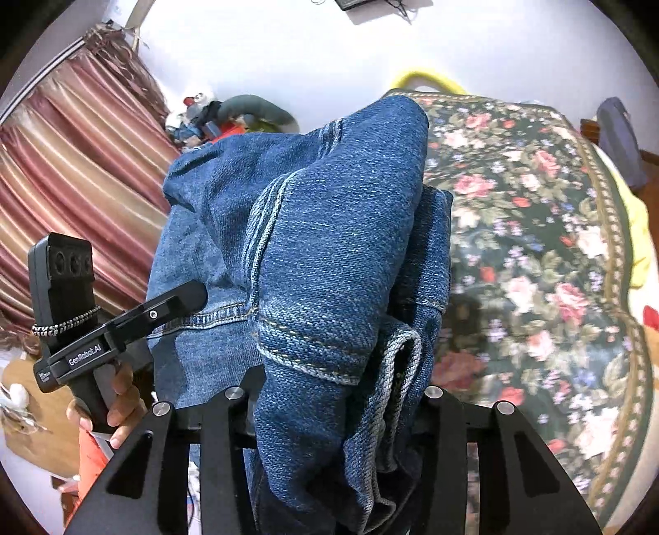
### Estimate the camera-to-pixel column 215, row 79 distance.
about 47.3 inches

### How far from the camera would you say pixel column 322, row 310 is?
about 1.9 inches

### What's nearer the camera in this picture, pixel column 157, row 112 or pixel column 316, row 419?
pixel column 316, row 419

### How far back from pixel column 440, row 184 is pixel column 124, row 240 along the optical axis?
about 34.8 inches

